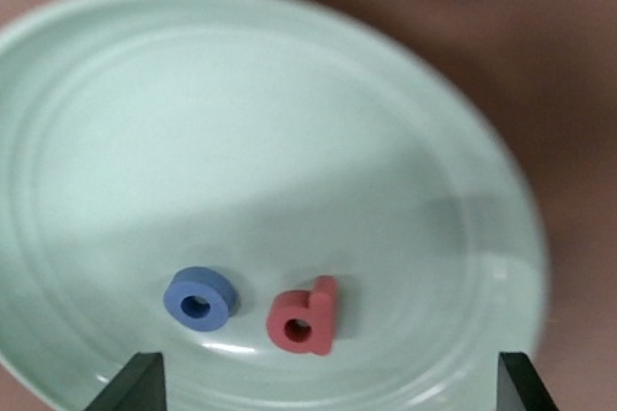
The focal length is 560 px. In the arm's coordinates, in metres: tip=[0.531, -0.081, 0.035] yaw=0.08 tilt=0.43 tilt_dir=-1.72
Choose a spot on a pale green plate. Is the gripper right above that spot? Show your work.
Pale green plate: at (142, 131)
Going straight down, the gripper lands at: (350, 274)
Gap right in the image: about -0.066 m
Gap up in the image: about 0.053 m
Image right, in the arm's axes = (cos(yaw), sin(yaw)) = (cos(0.08), sin(0.08)) = (0.997, 0.080)
Image up, in the arm's axes = (-sin(yaw), cos(yaw)) = (-0.080, 0.997)
Move = gap right * image right + gap up * image up = -0.066 * (0.997, 0.080) + 0.053 * (-0.080, 0.997) = (-0.070, 0.048) m
Goal = tip + move = (0.531, -0.081) + (-0.070, 0.048) = (0.461, -0.033) m
Distance to move = sqrt((-0.070)^2 + 0.048^2) = 0.085 m
Lined up (within 0.02 m)? 0.085 >= 0.02, so no
